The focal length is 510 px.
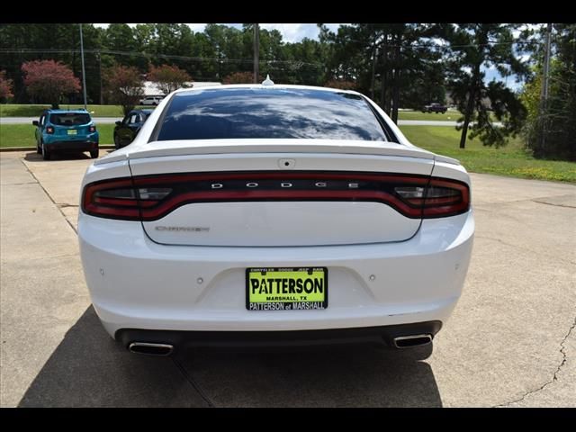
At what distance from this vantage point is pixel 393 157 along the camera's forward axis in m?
2.45

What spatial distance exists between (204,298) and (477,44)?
134ft

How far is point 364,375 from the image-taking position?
298 cm

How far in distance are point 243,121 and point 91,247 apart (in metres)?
1.24

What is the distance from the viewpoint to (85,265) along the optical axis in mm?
2516

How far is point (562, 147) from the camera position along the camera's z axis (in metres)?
27.3

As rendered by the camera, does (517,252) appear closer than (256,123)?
No

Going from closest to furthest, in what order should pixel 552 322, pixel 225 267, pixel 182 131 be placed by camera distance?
pixel 225 267
pixel 182 131
pixel 552 322

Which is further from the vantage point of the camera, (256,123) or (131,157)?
(256,123)

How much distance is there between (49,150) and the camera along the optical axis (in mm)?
16359

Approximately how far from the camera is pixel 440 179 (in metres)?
2.52

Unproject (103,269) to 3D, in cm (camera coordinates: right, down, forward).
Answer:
(-86, 25, 241)

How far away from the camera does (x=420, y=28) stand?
3884cm

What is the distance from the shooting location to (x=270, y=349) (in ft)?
7.86

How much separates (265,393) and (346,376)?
496 mm

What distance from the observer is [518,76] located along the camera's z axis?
38.4 m

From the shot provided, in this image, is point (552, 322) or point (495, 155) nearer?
point (552, 322)

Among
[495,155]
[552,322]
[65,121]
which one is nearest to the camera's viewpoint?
[552,322]

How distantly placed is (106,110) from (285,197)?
55.4 m

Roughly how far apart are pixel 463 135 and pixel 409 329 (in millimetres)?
40641

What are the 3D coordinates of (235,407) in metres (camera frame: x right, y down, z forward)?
(-0.27, 0.99, 2.65)

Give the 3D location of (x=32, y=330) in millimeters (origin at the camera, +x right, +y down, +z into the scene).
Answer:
(-1791, 806, 3611)

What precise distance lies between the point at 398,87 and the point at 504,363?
130ft
